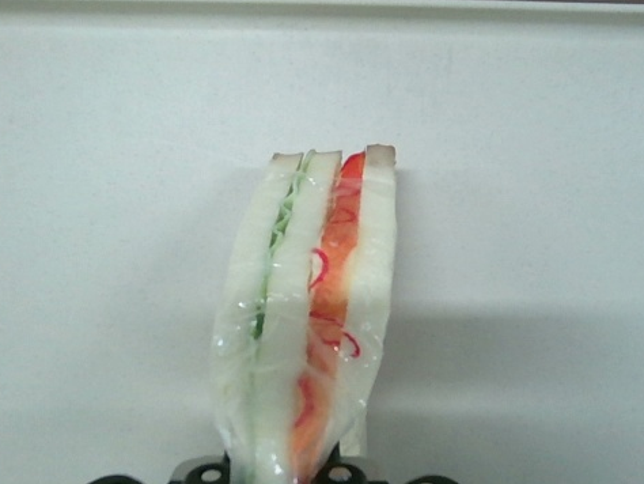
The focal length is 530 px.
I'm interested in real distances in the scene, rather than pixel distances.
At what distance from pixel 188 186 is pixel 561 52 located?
167 millimetres

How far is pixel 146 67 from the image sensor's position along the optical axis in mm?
222

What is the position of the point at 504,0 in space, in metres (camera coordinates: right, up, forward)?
(0.077, 0.101, 0.223)

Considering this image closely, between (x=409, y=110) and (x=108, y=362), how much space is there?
0.545 ft

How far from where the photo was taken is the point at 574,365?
8.81 inches

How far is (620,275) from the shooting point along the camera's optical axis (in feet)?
0.733

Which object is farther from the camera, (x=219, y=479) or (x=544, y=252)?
(x=544, y=252)

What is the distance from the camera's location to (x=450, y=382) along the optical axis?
224 mm

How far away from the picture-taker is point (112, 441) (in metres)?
0.224

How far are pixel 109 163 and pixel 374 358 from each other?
148 mm

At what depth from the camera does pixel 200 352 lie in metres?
0.224

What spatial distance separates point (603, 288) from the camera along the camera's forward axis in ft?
0.733

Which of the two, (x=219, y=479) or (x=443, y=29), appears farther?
(x=443, y=29)

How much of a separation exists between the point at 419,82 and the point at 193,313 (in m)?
0.136

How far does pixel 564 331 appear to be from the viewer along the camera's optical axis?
224 mm

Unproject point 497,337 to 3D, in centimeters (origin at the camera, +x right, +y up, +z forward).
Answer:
(7.6, -4.1, 22.4)

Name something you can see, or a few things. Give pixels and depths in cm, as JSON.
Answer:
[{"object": "sandwich", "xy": [307, 326], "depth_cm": 13.4}]

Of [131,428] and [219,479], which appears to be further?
[131,428]
